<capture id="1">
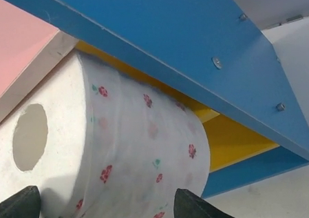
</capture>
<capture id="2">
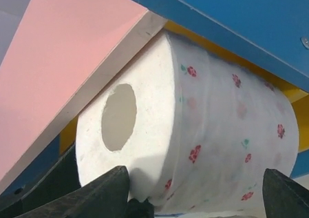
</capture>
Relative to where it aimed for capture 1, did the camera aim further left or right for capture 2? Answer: left
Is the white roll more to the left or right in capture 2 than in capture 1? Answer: right
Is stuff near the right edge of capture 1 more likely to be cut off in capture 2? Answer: yes
